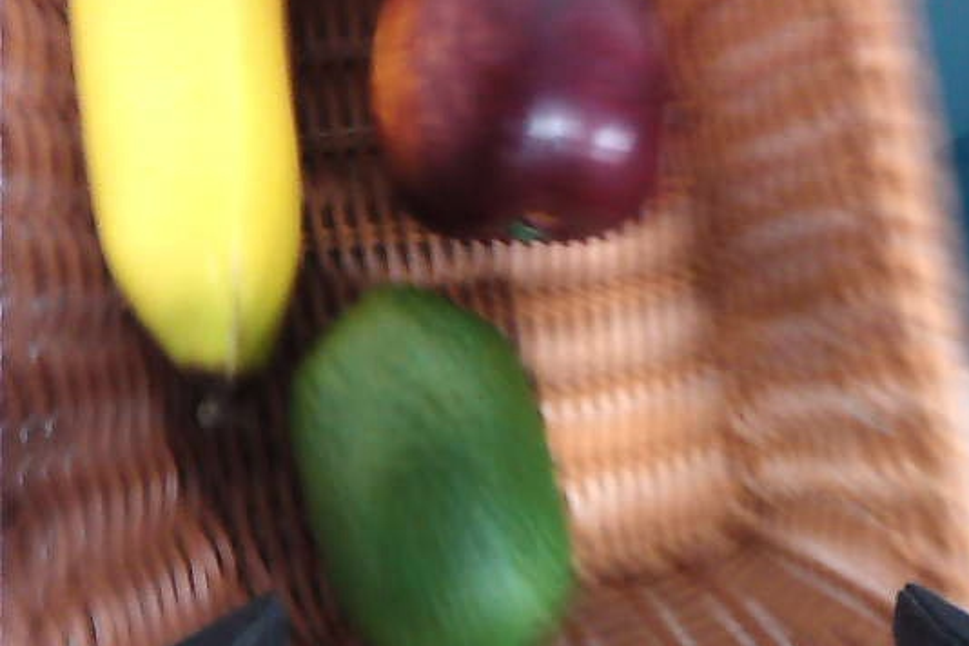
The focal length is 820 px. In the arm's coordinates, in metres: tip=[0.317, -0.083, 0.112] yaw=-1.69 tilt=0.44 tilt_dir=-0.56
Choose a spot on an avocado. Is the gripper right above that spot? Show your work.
Avocado: at (429, 487)
Going straight down, the gripper lands at: (558, 571)
Gap right in the picture ≈ -0.025 m
Gap up in the picture ≈ 0.017 m
Picture right, in the arm's axes = (cos(yaw), sin(yaw)) = (cos(-1.69), sin(-1.69)) = (-0.119, -0.993)
Picture up, in the arm's axes = (-sin(yaw), cos(yaw)) = (0.993, -0.119)
Move = gap right × picture right + gap up × picture up = -0.025 × (-0.119, -0.993) + 0.017 × (0.993, -0.119) = (0.020, 0.023) m
Goal = tip + move = (0.317, -0.083) + (0.020, 0.023) = (0.337, -0.060) m
Distance to move = √(0.020² + 0.023²) = 0.030 m
Lined up (within 0.02 m)? 0.030 ≥ 0.02, so no
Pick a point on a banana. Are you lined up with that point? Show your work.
Banana: at (184, 162)
Going straight down, the gripper lands at: (558, 571)
Gap right in the picture ≈ -0.070 m
Gap up in the picture ≈ 0.078 m
Picture right, in the arm's axes = (cos(yaw), sin(yaw)) = (cos(-1.69), sin(-1.69)) = (-0.119, -0.993)
Picture up, in the arm's axes = (-sin(yaw), cos(yaw)) = (0.993, -0.119)
Move = gap right × picture right + gap up × picture up = -0.070 × (-0.119, -0.993) + 0.078 × (0.993, -0.119) = (0.086, 0.060) m
Goal = tip + move = (0.317, -0.083) + (0.086, 0.060) = (0.403, -0.023) m
Distance to move = √(0.086² + 0.060²) = 0.105 m
Lined up (within 0.02 m)? 0.105 ≥ 0.02, so no
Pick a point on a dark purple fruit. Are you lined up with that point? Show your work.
Dark purple fruit: at (527, 97)
Going straight down, the gripper lands at: (558, 571)
Gap right in the picture ≈ -0.008 m
Gap up in the picture ≈ 0.089 m
Picture right, in the arm's axes = (cos(yaw), sin(yaw)) = (cos(-1.69), sin(-1.69)) = (-0.119, -0.993)
Picture up, in the arm's axes = (-sin(yaw), cos(yaw)) = (0.993, -0.119)
Move = gap right × picture right + gap up × picture up = -0.008 × (-0.119, -0.993) + 0.089 × (0.993, -0.119) = (0.089, -0.003) m
Goal = tip + move = (0.317, -0.083) + (0.089, -0.003) = (0.406, -0.086) m
Distance to move = √(0.089² + (-0.003)²) = 0.089 m
Lined up (within 0.02 m)? 0.089 ≥ 0.02, so no
